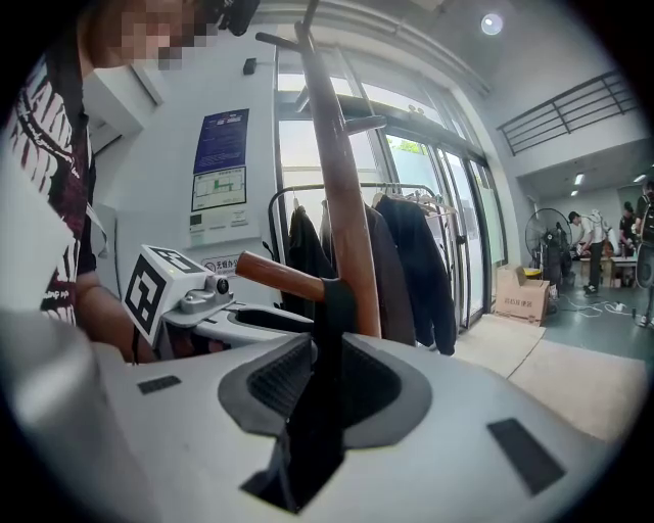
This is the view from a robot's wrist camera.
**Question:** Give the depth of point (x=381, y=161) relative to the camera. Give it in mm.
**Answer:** About 1216 mm.

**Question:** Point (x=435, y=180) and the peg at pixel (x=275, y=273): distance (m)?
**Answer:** About 2.057 m.

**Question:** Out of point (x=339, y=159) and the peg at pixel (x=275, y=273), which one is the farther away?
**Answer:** Point (x=339, y=159).

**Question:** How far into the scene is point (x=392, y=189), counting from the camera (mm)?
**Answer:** About 816 mm.

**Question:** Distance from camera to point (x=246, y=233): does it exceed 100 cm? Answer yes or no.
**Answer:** No.

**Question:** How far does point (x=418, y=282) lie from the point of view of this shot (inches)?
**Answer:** About 21.9 in.

